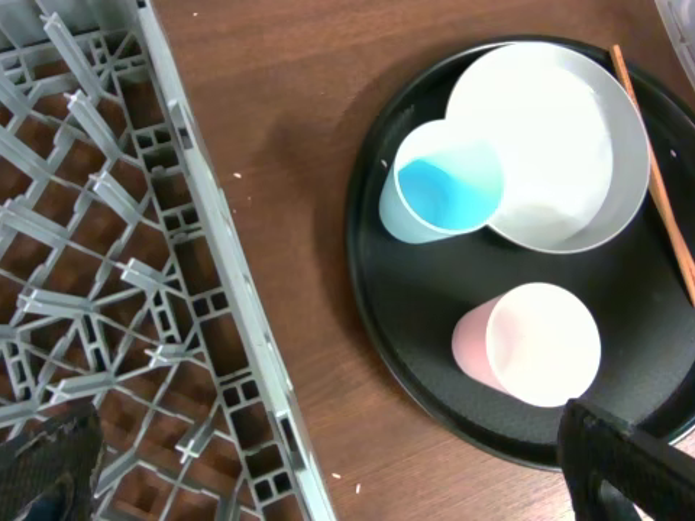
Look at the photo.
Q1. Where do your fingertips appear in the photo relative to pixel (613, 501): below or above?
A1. Above

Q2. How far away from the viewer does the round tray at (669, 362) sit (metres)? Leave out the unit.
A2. 0.395

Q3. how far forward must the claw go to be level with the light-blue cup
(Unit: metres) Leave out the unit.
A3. 0.274

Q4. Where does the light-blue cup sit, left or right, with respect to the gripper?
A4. right

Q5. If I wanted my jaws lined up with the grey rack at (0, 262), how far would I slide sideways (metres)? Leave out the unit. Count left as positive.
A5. +0.237

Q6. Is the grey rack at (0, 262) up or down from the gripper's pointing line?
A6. down

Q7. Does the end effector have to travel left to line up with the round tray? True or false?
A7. False

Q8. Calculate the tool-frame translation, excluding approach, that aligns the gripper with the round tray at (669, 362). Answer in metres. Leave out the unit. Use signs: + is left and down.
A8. (-0.285, +0.179)

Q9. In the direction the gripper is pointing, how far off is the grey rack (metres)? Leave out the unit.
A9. 0.226

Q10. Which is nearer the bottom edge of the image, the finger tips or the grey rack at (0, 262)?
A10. The finger tips

